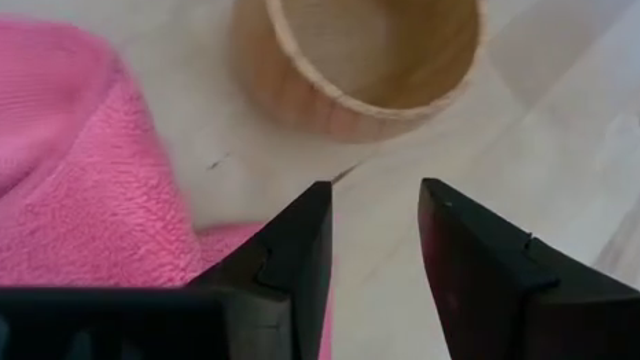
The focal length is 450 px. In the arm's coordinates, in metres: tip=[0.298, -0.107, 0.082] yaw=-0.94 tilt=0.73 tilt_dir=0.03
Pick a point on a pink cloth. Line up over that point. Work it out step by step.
Pink cloth: pixel (19, 160)
Where the gripper would land: (257, 210)
Offset right in the image ≈ -0.082 m
Offset up in the image ≈ 0.014 m
Image right, in the arm's axes = (cos(yaw), sin(yaw)) = (cos(-0.94), sin(-0.94)) = (0.590, -0.808)
Image up, in the arm's axes = (-sin(yaw), cos(yaw)) = (0.808, 0.590)
Move = offset right × image right + offset up × image up = -0.082 × (0.590, -0.808) + 0.014 × (0.808, 0.590) = (-0.037, 0.075) m
Goal = tip + move = (0.298, -0.107) + (-0.037, 0.075) = (0.261, -0.032) m
Length of the move = √((-0.037)² + 0.075²) = 0.084 m
Lined up already (within 0.02 m)? 0.084 ≥ 0.02, so no
